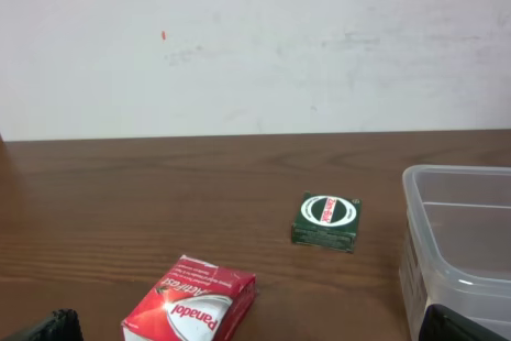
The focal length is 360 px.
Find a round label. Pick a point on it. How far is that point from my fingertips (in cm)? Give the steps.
Where the fingertips would meet: pixel (239, 325), depth ~ 9.5 cm
Round label: pixel (329, 210), depth ~ 36.9 cm
Ahead = object depth - fingertip depth = 36.9 - 9.5 = 27.4 cm
Right of the fingertips ~ 9.0 cm
Down from the fingertips ~ -2.2 cm
Distance = sqrt(ahead**2 + right**2 + down**2) = sqrt(27.4**2 + 9.0**2 + (-2.2)**2) = 28.9 cm
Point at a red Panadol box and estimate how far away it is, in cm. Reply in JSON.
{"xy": [179, 326], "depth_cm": 25.2}
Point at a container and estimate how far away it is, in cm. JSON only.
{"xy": [497, 216], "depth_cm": 30.3}
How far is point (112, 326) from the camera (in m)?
0.30
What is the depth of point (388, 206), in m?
0.42
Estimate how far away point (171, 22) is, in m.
0.54
